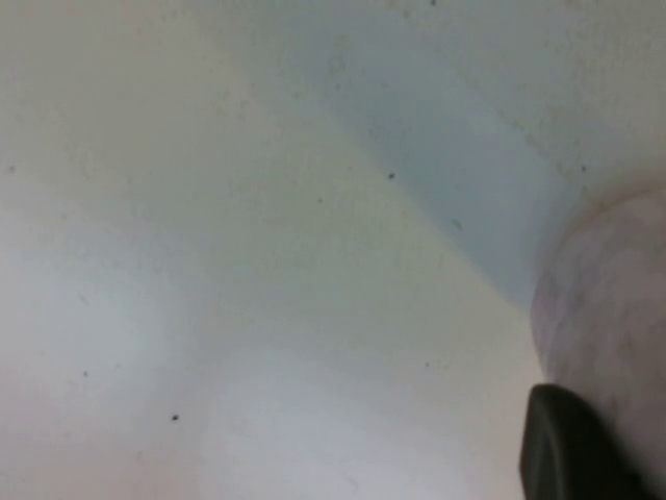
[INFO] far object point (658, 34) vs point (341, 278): point (341, 278)
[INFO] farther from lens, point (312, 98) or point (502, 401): point (502, 401)
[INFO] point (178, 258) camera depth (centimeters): 16.1
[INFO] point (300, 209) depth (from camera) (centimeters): 15.5
